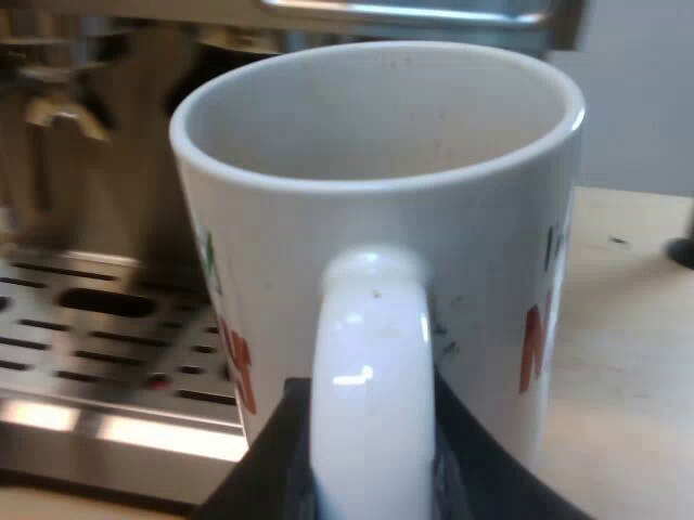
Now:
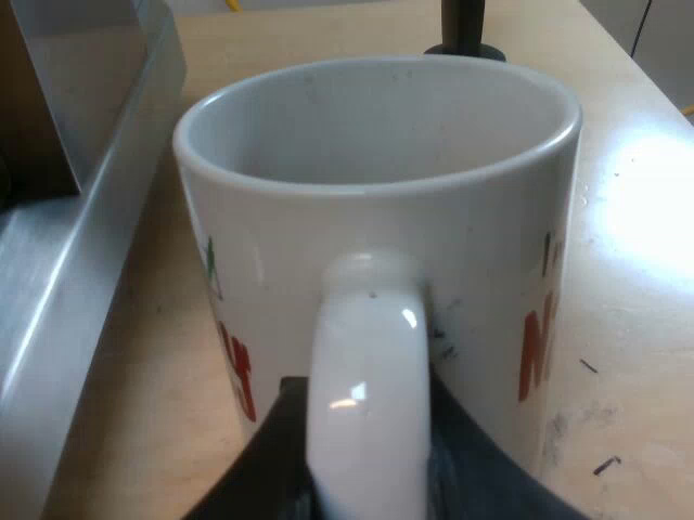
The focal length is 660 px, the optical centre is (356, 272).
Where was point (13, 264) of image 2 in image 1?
hidden
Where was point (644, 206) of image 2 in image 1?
out of view
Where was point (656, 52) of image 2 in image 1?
out of view
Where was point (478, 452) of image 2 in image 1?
on the gripper
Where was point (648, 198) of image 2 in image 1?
out of view
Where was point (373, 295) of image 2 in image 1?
moved
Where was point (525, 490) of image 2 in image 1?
on the gripper
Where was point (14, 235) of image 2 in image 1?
hidden
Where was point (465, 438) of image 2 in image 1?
on the gripper
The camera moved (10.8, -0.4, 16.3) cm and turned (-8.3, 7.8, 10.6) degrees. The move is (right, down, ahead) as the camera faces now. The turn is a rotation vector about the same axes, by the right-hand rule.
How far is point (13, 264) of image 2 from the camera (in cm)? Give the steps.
Same point in image 1: hidden, so can't triangulate
Depth ≈ 18.5 cm
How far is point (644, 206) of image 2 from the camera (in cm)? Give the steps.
Same point in image 1: out of view, so can't triangulate
Depth ≈ 28.8 cm
